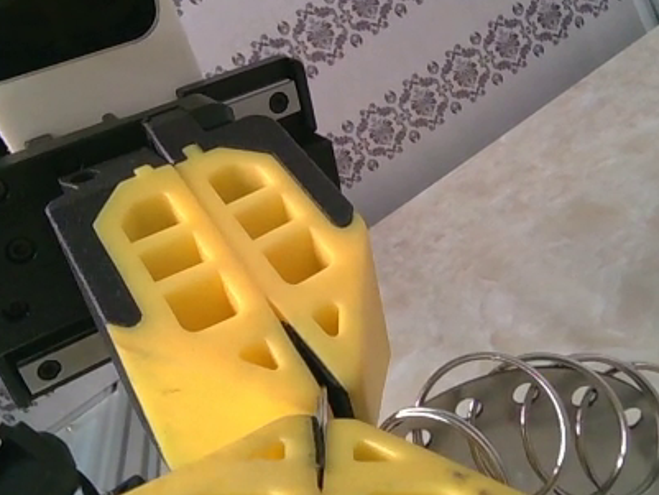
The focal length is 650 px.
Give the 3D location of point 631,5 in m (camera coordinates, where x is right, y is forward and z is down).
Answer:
(0.363, 0.760, -0.290)

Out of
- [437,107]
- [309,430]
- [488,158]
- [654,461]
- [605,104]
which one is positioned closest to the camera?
[309,430]

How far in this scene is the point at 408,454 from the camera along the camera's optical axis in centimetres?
8.0

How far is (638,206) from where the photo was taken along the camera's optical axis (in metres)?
0.501

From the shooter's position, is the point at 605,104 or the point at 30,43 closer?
the point at 30,43

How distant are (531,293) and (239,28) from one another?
0.411 meters

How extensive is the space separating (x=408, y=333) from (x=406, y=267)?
9.8 centimetres

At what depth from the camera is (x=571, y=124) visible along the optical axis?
658mm

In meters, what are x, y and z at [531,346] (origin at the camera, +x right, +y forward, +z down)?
(0.139, 0.452, 0.068)

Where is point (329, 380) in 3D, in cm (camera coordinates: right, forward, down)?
(0.0, 10.3, 2.1)

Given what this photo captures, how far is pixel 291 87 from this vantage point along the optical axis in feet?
0.577

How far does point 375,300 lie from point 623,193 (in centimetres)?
46.8

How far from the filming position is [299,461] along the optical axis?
78 mm

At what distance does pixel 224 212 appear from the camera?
0.406 feet

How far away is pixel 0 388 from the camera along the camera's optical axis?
0.752 metres

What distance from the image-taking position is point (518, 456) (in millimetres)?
248

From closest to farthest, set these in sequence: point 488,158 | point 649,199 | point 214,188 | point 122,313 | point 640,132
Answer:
1. point 122,313
2. point 214,188
3. point 649,199
4. point 640,132
5. point 488,158

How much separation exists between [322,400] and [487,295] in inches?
17.37

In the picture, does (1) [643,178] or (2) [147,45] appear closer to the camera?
(2) [147,45]

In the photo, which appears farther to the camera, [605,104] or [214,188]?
[605,104]

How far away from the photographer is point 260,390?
10.0cm

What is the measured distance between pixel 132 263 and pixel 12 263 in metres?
0.046

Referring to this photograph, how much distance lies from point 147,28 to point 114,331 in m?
0.072
